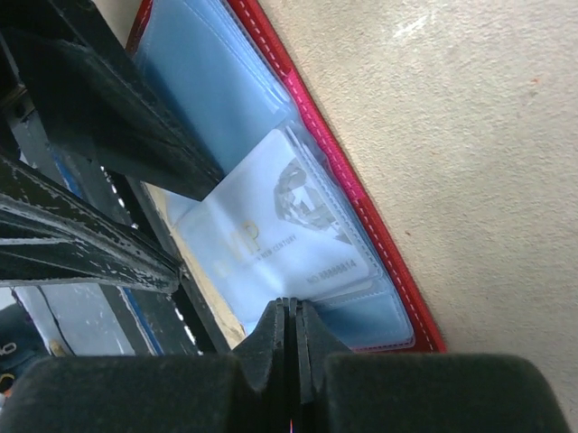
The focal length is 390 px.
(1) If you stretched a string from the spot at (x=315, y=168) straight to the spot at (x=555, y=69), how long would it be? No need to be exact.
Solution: 7 cm
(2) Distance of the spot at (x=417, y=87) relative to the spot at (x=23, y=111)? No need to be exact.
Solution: 15 cm
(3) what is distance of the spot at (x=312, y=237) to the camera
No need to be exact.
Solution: 13 cm
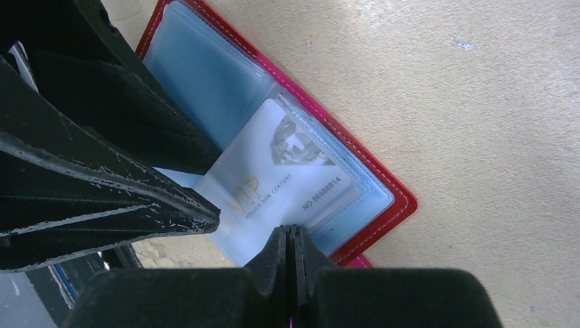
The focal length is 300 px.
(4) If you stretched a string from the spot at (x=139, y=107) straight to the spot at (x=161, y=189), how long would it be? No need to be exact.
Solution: 4 cm
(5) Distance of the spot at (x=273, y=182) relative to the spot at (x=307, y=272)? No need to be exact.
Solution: 7 cm
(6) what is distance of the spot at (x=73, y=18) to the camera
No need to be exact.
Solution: 10 cm
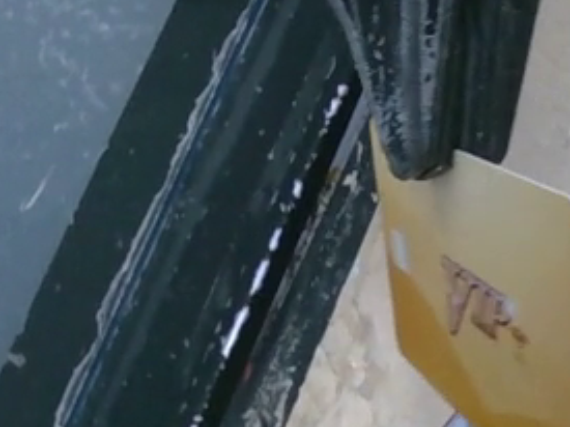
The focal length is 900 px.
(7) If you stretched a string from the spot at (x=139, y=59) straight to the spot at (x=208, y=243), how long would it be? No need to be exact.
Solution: 11 cm
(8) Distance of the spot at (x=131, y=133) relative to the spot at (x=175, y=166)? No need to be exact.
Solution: 4 cm
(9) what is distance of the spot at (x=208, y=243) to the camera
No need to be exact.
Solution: 36 cm
